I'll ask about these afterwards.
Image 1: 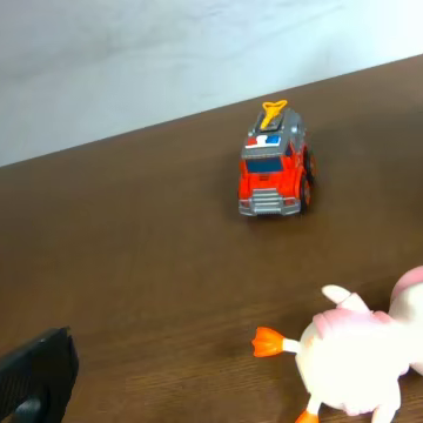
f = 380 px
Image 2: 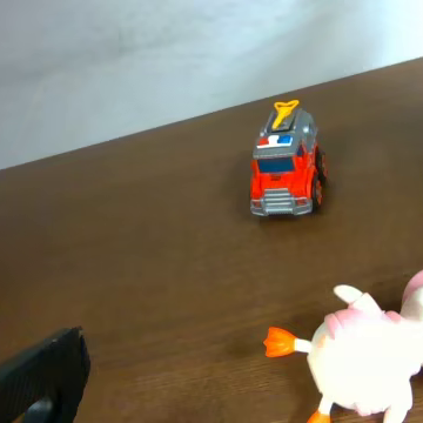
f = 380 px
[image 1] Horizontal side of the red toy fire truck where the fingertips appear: left
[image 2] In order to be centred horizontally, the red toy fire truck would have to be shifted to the left.
